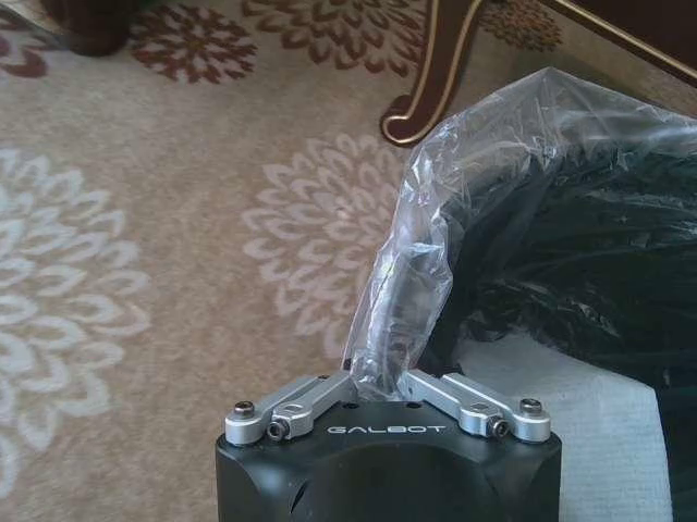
Operator: Give the depth of the spot at (166, 295) relative to the camera.
(1) 26.5 cm
(2) 52.5 cm
Robot: (2) 52.5 cm
Operator: Could you estimate how far the spot at (242, 208) is from the camera?
(1) 12.8 cm
(2) 61.4 cm
(3) 28.0 cm
(4) 134.6 cm
Robot: (2) 61.4 cm
Operator: Report the depth value at the spot at (294, 196).
(1) 65.0 cm
(2) 44.6 cm
Robot: (1) 65.0 cm
Operator: Tell me the distance from the viewpoint to the spot at (120, 278).
(1) 51.9 cm
(2) 26.5 cm
Robot: (1) 51.9 cm
